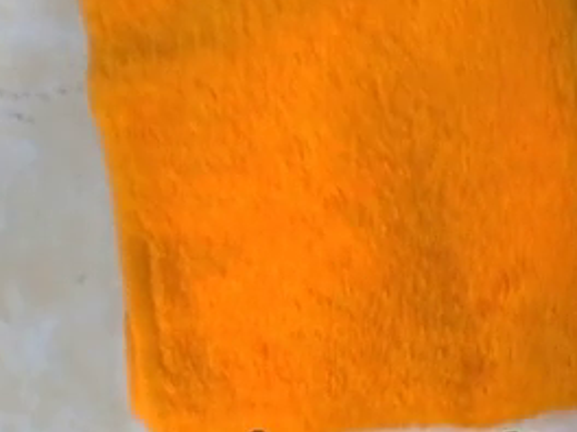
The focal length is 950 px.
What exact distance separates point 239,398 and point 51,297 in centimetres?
7.7

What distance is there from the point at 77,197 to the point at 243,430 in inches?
3.32

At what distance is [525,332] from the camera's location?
19.2 cm

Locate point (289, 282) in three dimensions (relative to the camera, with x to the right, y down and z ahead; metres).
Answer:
(0.001, 0.016, 0.221)

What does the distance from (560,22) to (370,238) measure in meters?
0.06

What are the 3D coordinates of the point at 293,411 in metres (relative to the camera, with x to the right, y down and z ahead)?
(0.002, 0.047, 0.224)

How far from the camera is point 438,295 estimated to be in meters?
0.20

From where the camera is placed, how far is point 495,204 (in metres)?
0.19

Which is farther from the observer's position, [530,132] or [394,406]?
[394,406]

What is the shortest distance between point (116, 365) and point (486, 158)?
12.9 centimetres

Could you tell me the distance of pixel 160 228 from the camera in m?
0.24

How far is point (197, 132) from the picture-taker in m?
0.23

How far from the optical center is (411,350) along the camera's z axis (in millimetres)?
206

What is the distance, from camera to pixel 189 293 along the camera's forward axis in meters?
0.24

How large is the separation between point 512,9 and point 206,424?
0.12 m

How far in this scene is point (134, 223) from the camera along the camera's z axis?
24.1 cm

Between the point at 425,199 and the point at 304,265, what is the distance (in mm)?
34

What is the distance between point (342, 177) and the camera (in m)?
0.21

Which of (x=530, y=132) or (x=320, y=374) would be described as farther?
(x=320, y=374)

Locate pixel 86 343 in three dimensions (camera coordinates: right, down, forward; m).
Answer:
(-0.056, 0.037, 0.276)
